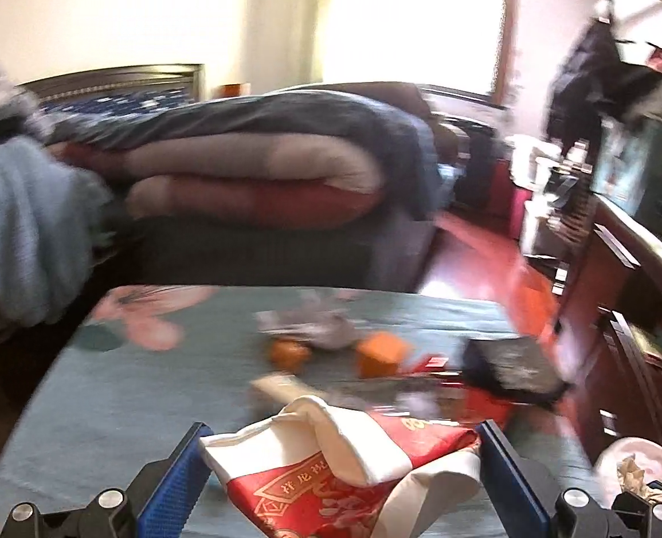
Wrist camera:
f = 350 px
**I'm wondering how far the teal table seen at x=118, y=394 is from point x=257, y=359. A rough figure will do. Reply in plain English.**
The distance is about 143 mm.

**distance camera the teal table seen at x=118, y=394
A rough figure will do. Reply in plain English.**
Maybe 268 mm.

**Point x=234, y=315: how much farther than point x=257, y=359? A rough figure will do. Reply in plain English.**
Just about 59 mm.

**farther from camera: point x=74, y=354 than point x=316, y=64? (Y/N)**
N.

